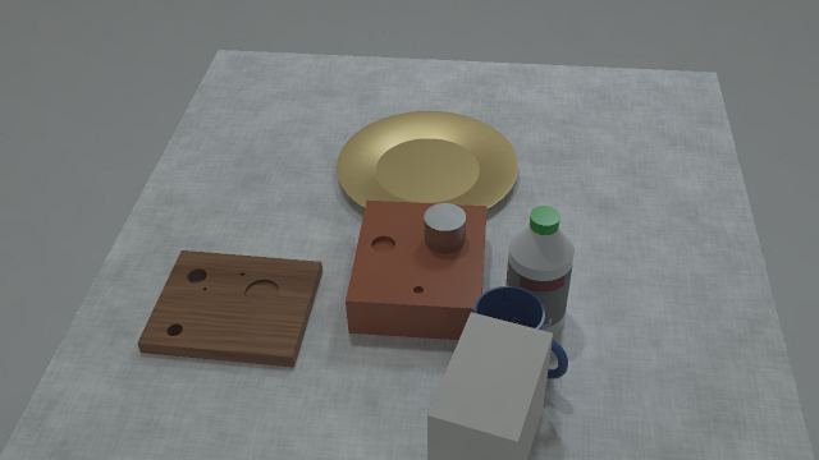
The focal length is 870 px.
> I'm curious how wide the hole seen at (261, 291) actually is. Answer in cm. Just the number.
3.9
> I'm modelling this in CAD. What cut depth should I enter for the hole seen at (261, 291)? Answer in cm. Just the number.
0.5
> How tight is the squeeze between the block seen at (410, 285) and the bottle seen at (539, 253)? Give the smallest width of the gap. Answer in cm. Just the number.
2.5
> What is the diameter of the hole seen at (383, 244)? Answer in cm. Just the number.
2.7
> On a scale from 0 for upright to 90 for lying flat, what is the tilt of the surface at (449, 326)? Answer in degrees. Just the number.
0
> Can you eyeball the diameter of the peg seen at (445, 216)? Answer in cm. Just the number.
4.7
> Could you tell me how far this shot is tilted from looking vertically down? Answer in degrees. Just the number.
48
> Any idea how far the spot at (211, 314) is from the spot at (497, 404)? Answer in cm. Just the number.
36.8
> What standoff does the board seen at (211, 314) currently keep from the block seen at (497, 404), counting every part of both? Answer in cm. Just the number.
18.1
